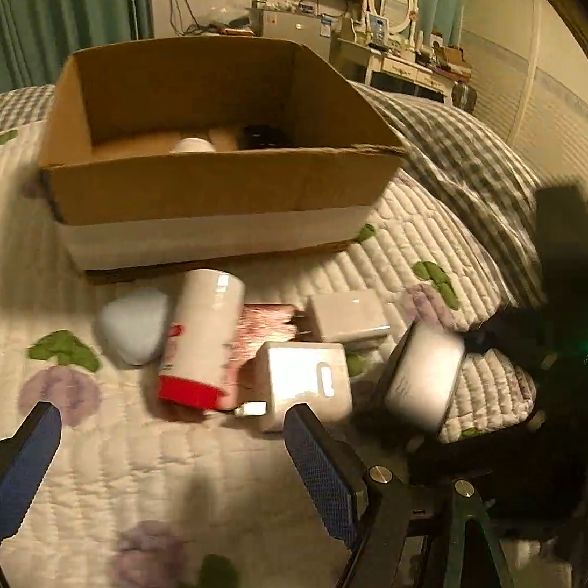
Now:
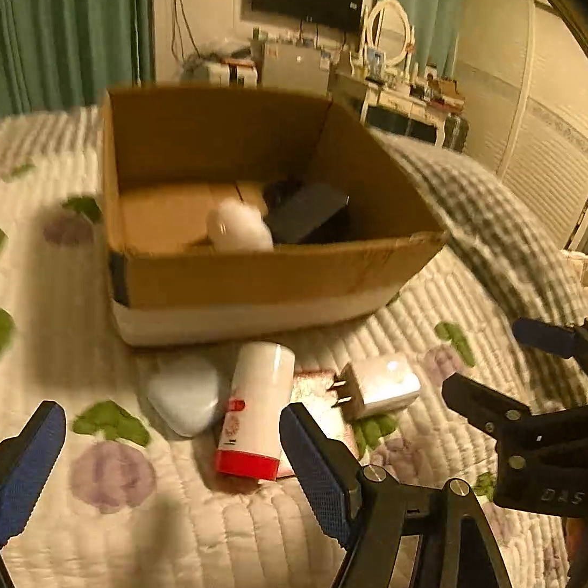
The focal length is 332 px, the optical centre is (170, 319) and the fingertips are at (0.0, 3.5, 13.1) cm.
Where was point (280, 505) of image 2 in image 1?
[223, 436]
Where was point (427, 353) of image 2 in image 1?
[403, 292]
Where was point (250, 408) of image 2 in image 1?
[189, 334]
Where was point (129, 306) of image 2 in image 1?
[67, 224]
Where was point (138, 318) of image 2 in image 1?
[78, 237]
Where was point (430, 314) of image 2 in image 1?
[408, 253]
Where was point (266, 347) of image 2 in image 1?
[212, 274]
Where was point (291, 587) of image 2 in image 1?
[229, 527]
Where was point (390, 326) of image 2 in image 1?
[363, 264]
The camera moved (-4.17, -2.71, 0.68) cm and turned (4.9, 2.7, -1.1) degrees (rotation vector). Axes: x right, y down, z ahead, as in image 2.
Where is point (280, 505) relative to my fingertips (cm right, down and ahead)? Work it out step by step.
Match in image 1: (223, 436)
Lens distortion: too large to triangulate
Depth by eye: about 15.8 cm
Right of the camera: about 6.2 cm
Down from the camera: about 10.5 cm
From the fingertips = (right, down, depth) - fingertips = (6.2, 10.5, 15.8) - (0.0, 3.5, 13.1) = (6.2, 7.0, 2.7) cm
Would the fingertips close on that exact spot? no
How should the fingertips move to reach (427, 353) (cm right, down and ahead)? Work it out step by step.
Match in image 1: (403, 292)
Lens distortion: too large to triangulate
Depth by eye: about 21.0 cm
Right of the camera: about 21.1 cm
Down from the camera: about 2.8 cm
From the fingertips = (right, down, depth) - fingertips = (21.1, 2.8, 21.0) - (0.0, 3.5, 13.1) = (21.1, -0.7, 7.9) cm
Would the fingertips close on that exact spot? no
